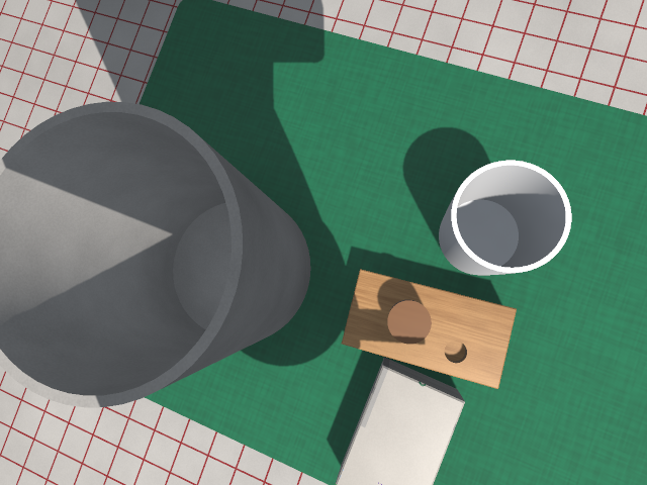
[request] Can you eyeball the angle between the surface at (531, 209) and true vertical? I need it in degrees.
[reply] about 1 deg
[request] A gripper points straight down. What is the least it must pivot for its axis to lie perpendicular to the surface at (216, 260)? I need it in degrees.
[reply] about 0 deg
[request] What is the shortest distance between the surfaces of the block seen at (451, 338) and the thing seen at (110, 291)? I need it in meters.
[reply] about 0.03 m
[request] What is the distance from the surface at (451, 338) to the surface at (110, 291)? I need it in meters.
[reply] about 0.17 m
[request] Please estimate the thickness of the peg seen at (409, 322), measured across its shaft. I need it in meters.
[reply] about 0.02 m
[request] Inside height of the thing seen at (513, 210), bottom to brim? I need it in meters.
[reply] about 0.06 m
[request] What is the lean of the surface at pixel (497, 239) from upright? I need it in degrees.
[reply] about 90 deg
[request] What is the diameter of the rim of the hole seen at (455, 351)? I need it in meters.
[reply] about 0.01 m
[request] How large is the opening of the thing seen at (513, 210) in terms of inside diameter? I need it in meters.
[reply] about 0.04 m
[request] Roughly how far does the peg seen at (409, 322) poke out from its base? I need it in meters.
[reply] about 0.02 m
